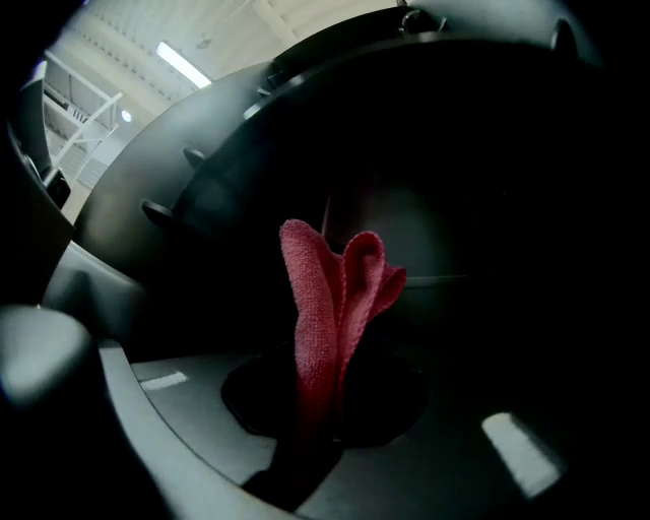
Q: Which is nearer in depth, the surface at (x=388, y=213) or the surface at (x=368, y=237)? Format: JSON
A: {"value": "surface at (x=368, y=237)"}
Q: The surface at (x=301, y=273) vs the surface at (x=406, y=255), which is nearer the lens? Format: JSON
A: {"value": "surface at (x=301, y=273)"}
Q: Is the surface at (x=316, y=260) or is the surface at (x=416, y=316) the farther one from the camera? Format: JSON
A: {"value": "surface at (x=416, y=316)"}
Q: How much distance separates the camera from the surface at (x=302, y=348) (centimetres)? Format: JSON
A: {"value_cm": 6.6}
